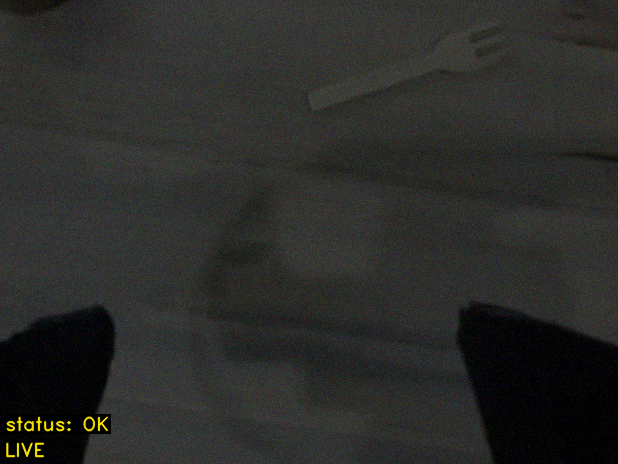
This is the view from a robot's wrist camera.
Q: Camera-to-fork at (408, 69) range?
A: 42.1 centimeters.
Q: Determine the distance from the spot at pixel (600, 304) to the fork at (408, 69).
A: 17.1 centimeters.
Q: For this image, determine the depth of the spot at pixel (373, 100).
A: 42.6 centimeters.
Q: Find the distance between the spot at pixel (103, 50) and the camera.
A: 42.1 centimeters.
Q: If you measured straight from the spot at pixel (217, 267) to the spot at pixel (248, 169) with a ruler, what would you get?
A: 5.8 centimeters.
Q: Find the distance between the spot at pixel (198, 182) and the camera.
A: 42.6 centimeters.
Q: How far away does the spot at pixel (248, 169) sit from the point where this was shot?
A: 42.6 centimeters.
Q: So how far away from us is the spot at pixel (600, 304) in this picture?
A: 43.5 centimeters.
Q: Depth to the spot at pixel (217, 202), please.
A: 42.7 centimeters.
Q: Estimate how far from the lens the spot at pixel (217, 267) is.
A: 42.9 centimeters.
